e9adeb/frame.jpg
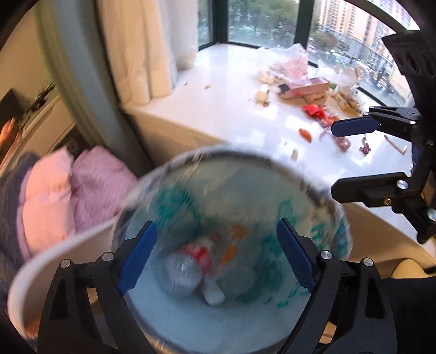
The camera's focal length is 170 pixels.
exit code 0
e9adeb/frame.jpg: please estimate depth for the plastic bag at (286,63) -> ~46.0 centimeters
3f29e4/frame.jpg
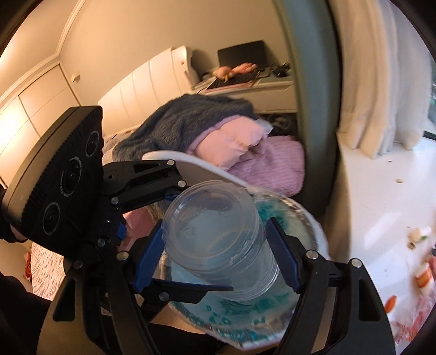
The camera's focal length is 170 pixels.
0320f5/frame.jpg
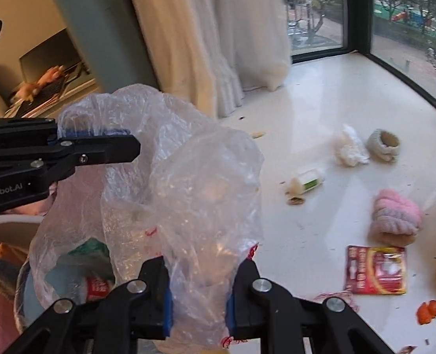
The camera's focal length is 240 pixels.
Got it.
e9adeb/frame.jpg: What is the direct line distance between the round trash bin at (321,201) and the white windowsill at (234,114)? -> ~30.8 centimeters
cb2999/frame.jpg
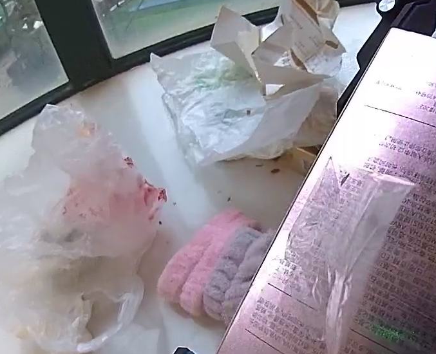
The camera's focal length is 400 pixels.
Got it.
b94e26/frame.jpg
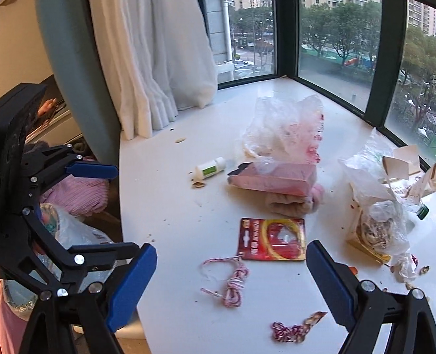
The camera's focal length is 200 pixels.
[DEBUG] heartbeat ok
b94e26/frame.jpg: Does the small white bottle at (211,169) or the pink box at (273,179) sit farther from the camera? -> the small white bottle
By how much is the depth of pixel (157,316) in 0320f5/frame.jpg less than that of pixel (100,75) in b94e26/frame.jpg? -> 46.4 centimeters
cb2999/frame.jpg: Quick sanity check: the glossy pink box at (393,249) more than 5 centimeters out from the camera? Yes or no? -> yes
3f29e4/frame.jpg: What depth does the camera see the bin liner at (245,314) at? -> ~23.0 centimeters
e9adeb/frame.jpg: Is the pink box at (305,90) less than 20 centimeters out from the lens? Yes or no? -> no
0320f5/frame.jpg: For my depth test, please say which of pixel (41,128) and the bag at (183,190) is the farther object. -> pixel (41,128)
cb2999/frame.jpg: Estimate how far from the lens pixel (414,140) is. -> ~9.4 centimeters
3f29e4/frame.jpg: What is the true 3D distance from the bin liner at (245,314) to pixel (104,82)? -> ~228.4 centimeters
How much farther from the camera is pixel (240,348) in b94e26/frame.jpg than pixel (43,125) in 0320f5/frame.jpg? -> 6.9 centimeters
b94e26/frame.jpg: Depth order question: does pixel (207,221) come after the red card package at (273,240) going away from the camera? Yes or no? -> yes
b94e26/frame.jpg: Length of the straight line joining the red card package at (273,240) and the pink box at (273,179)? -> ~10.3 centimeters
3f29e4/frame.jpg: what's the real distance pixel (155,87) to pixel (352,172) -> ~138.2 centimeters
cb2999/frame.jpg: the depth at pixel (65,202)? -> ~33.1 centimeters
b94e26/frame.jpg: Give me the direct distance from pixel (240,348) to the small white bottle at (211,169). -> ~34.3 centimeters
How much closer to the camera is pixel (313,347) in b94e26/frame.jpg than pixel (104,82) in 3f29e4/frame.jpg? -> 119.7 centimeters
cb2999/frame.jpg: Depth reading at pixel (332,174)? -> ~10.0 centimeters
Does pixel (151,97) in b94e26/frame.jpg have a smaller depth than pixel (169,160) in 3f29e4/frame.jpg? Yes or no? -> no
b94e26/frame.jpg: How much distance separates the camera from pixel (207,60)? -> ~57.7 centimeters
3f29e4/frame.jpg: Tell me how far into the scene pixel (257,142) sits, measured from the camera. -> ~39.2 centimeters
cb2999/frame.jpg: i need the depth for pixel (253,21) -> ~66.9 centimeters
